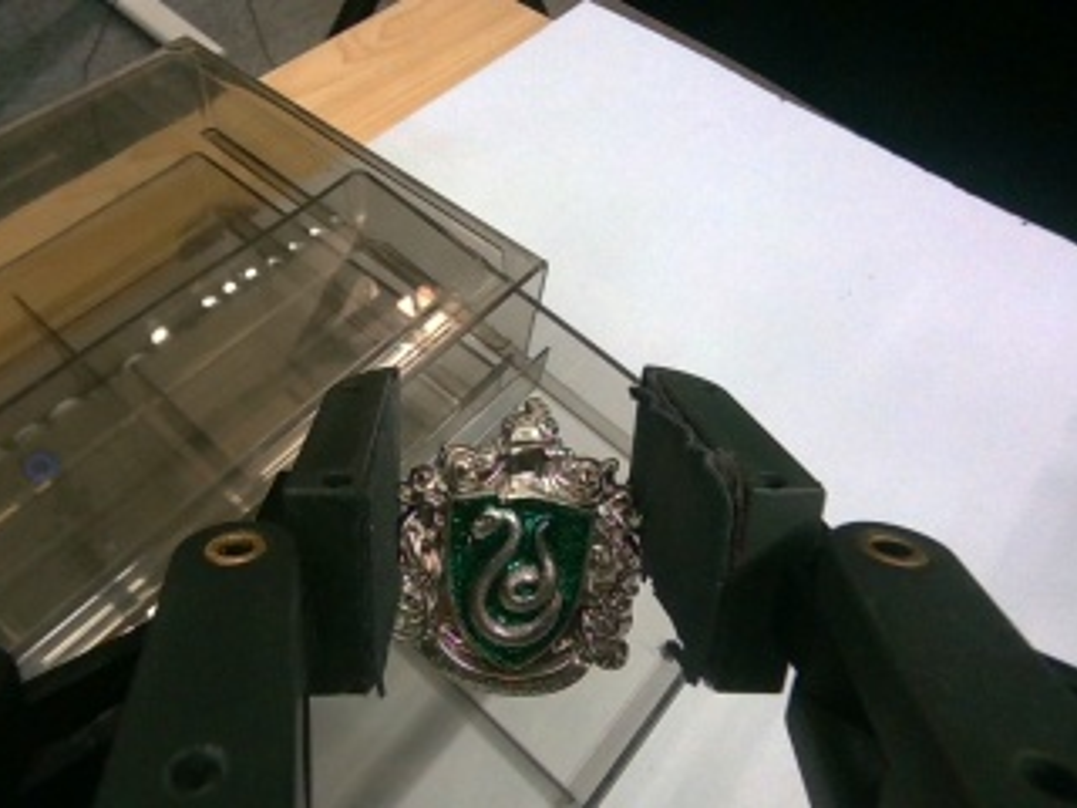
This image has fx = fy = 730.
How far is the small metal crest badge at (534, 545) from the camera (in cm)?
8.7
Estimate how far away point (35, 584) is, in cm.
21.7
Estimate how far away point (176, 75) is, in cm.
21.2
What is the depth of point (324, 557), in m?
0.072
